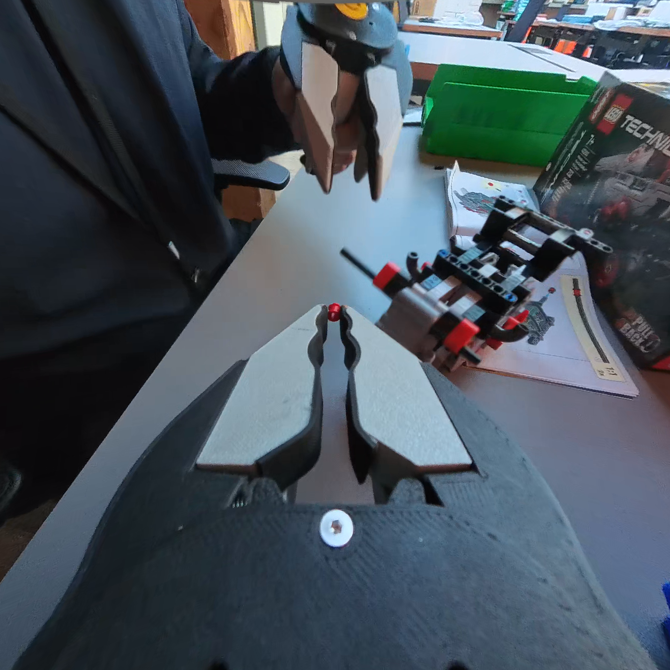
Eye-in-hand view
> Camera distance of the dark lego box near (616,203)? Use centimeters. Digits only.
27.1
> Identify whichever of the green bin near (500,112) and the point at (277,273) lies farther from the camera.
green bin near (500,112)
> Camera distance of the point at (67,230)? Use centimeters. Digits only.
19.3
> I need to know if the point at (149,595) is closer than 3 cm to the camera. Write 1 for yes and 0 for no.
0
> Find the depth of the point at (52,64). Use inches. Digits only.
6.8
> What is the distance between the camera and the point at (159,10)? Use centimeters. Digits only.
23.4
